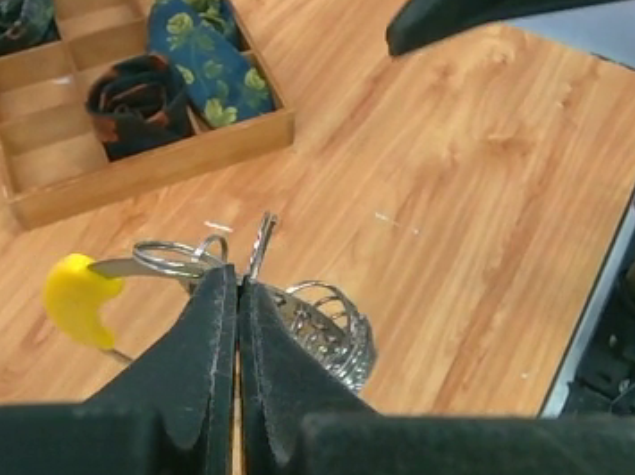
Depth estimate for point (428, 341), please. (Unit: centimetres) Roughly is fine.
about 57 cm

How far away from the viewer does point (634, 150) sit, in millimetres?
about 682 mm

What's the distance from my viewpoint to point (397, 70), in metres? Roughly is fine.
about 0.72 m

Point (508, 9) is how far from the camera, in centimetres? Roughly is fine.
about 19 cm

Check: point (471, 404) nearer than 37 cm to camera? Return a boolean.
false

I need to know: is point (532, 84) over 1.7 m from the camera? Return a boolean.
false

